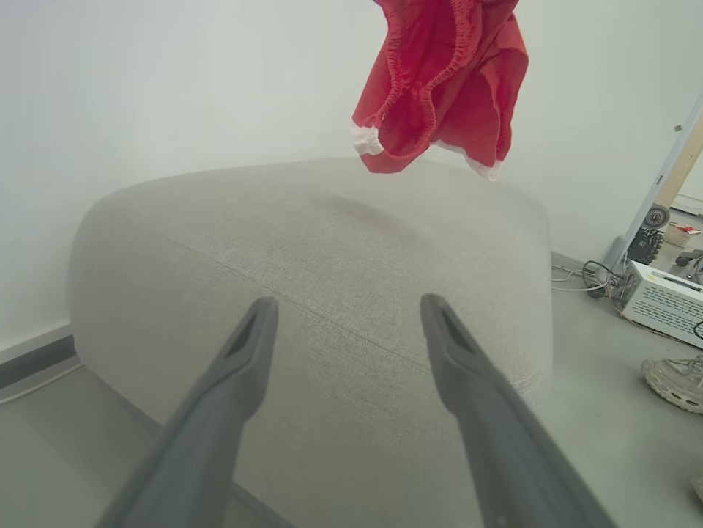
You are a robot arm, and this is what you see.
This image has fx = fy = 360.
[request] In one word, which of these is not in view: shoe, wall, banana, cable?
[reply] Banana
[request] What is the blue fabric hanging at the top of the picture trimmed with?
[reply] The fabric at the top is red rather than blue, and it has white trim.
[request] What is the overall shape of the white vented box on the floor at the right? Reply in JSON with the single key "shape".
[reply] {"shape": "rectangular box"}
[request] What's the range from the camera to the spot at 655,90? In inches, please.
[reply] Close to 38.4 inches.
